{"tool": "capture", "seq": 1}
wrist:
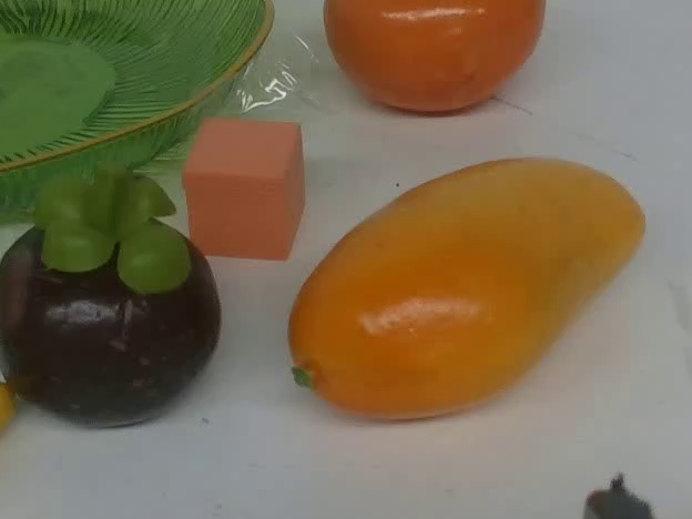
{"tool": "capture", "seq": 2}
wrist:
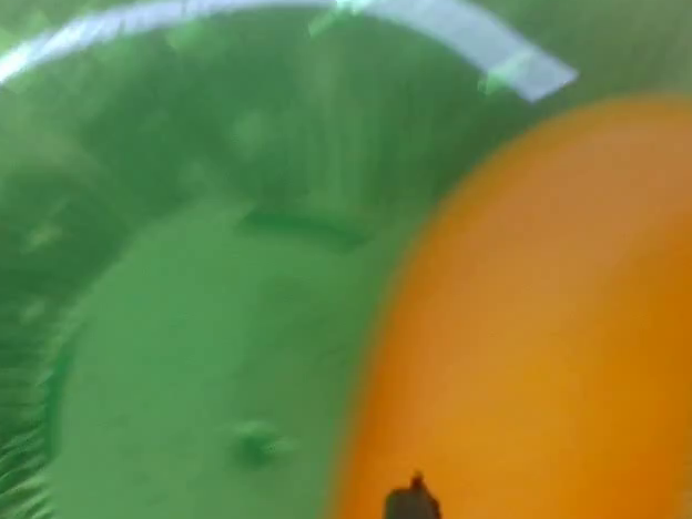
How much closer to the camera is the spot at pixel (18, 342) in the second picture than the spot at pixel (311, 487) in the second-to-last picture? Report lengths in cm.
4.9
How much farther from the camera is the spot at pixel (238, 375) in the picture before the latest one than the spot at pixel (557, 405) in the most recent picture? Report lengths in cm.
15.5
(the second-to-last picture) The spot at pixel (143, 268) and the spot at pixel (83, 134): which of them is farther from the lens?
spot at pixel (83, 134)
